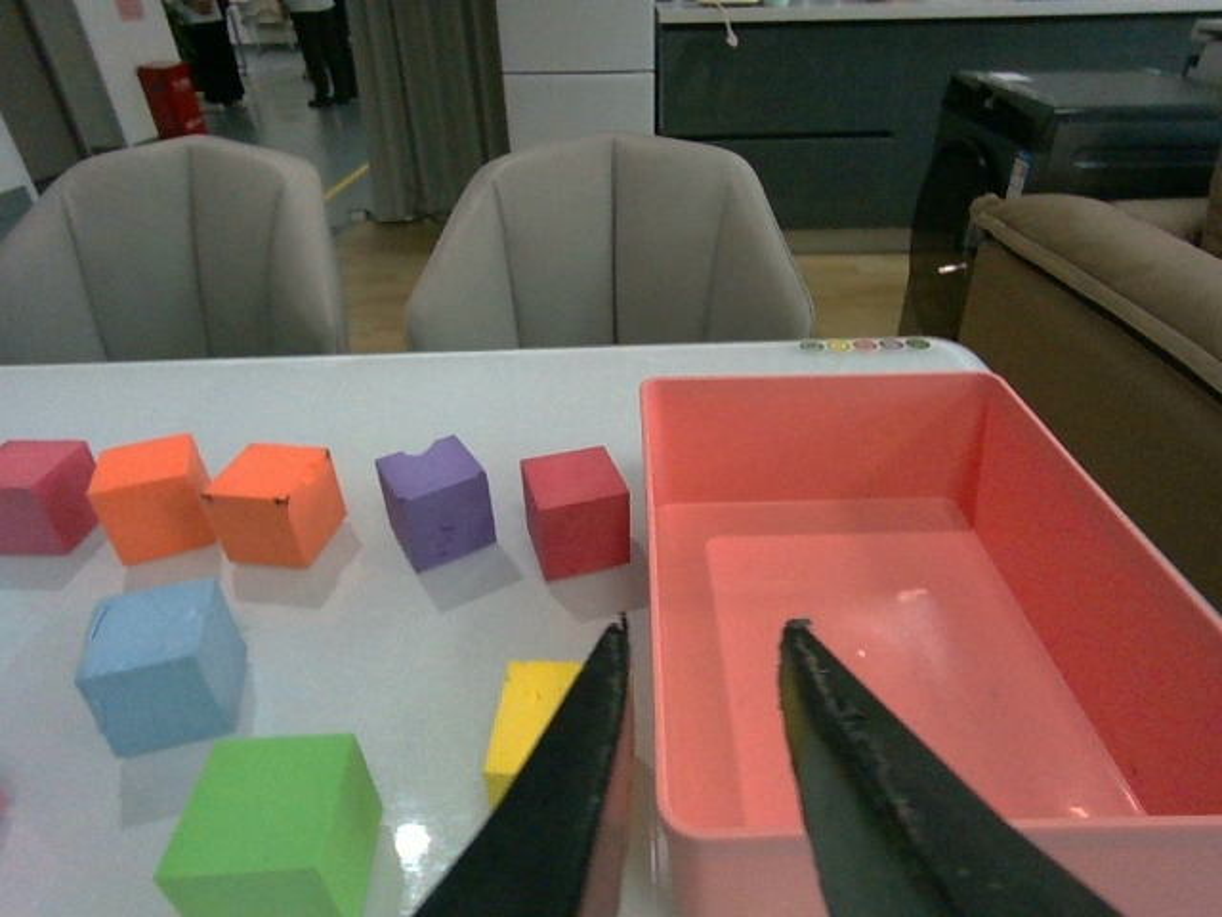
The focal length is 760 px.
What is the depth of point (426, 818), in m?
0.370
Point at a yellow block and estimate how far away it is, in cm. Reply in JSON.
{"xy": [537, 686], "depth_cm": 35.4}
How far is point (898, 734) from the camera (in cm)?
7.6
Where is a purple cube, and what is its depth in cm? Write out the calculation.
Pixel: (434, 491)
Opposite edges: (423, 452), (456, 556)
Apparent size = sqrt((456 - 423)**2 + (556 - 452)**2) = 109 px
Real size ~ 7.5 cm
Distance from the camera = focal length * real size / apparent size = 760 * 7.5 / 109 = 52.3 cm
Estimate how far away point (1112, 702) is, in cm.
38.3
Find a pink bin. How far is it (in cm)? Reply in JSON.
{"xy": [909, 514], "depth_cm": 55.0}
